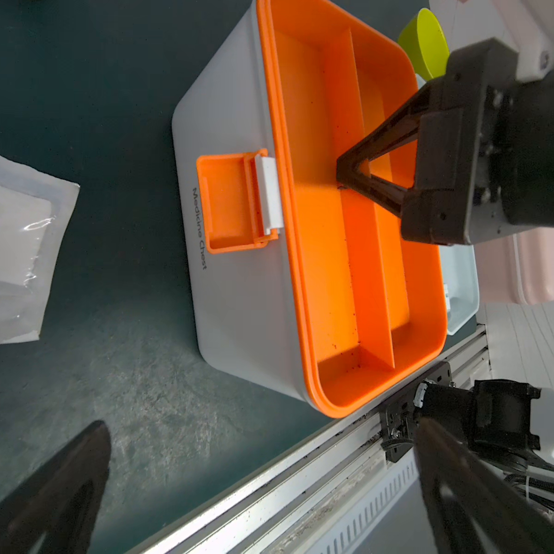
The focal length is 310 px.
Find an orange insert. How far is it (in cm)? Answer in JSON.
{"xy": [227, 174], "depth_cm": 14.5}
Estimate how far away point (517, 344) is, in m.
0.60
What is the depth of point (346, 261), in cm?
23.0
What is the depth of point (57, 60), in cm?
20.5
